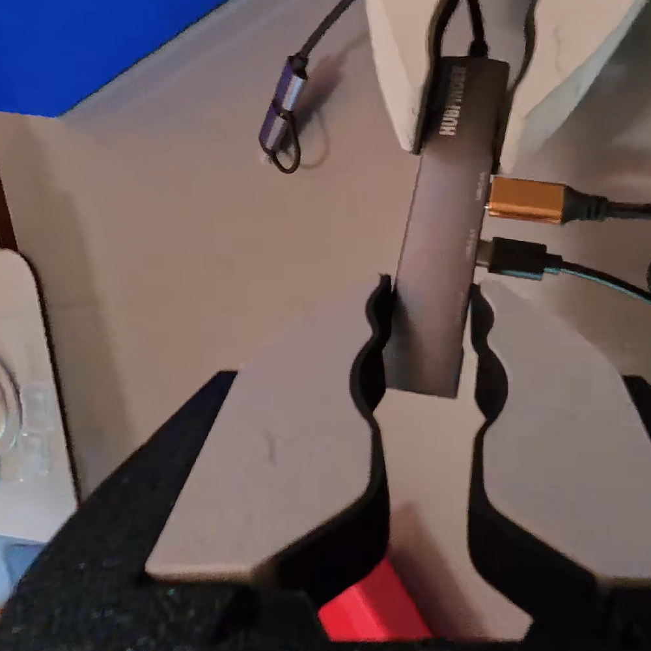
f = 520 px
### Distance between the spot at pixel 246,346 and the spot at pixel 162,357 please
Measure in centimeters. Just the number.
7.1

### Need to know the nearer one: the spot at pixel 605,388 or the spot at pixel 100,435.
spot at pixel 605,388

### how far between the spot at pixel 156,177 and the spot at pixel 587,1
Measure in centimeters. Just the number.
28.4

